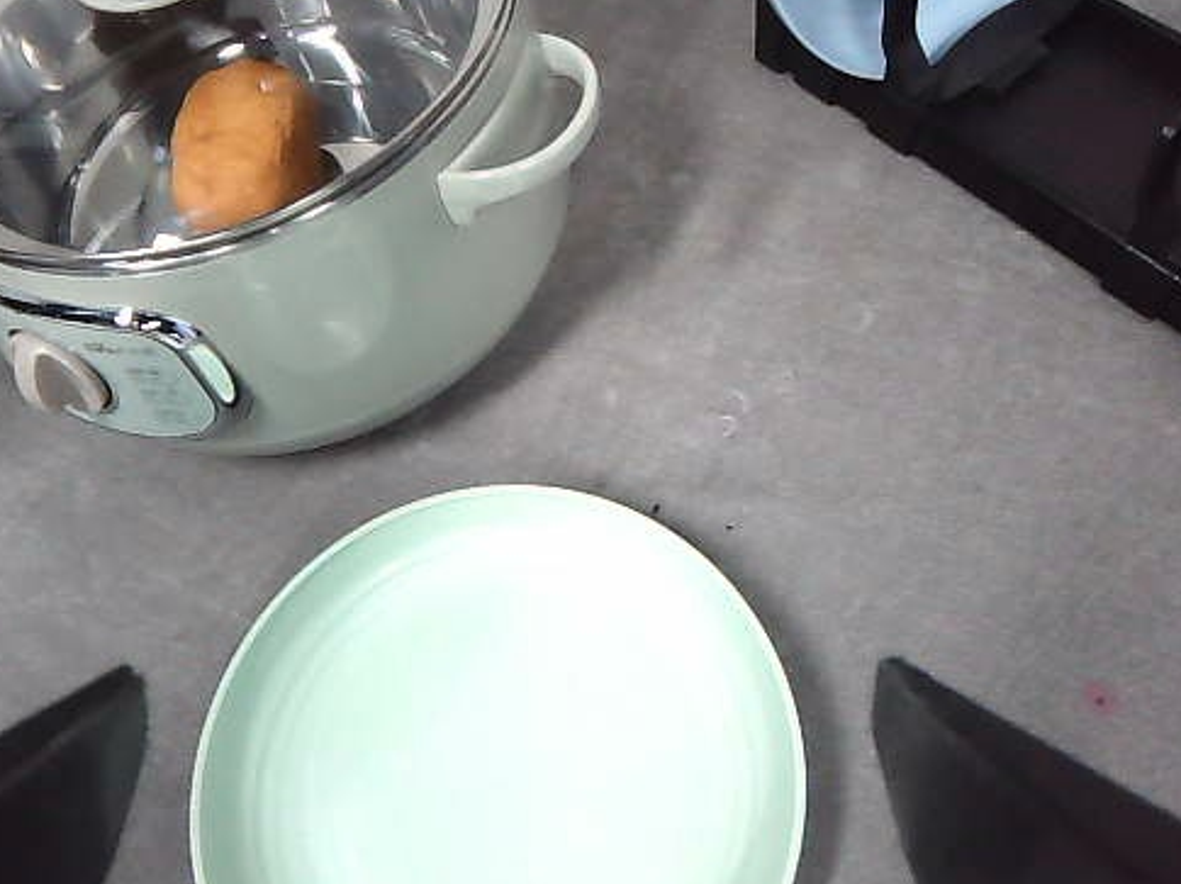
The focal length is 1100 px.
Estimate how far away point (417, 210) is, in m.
0.36
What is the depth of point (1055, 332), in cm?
42.7
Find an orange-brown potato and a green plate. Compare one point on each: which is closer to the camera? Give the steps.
Orange-brown potato: at (242, 144), depth ≈ 41.7 cm
Green plate: at (497, 780), depth ≈ 37.0 cm
Depths: 37.0 < 41.7
Closer: green plate
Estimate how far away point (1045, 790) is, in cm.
9.4
